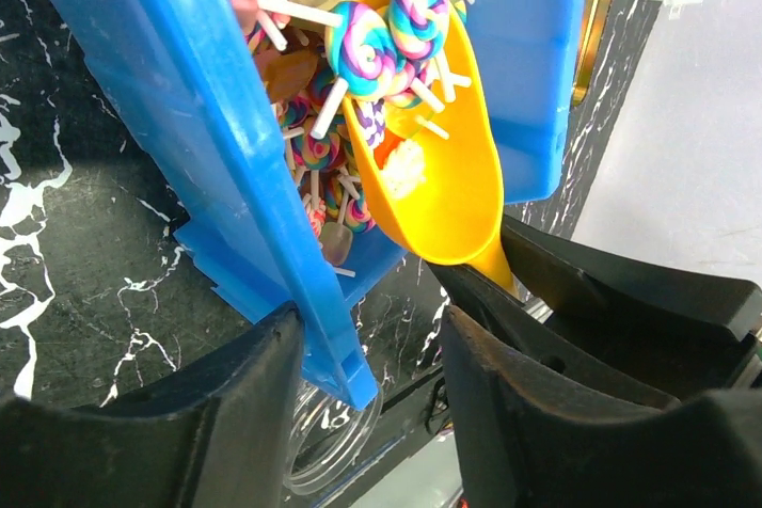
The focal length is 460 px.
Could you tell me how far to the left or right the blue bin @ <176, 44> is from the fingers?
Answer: 2.9cm to the left
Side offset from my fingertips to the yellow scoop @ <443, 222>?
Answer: 3.2cm to the right
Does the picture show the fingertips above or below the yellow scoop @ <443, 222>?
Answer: Below
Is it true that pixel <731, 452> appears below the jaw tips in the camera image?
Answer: Yes
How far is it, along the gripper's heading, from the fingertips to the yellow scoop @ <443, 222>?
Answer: Roughly 6.1cm
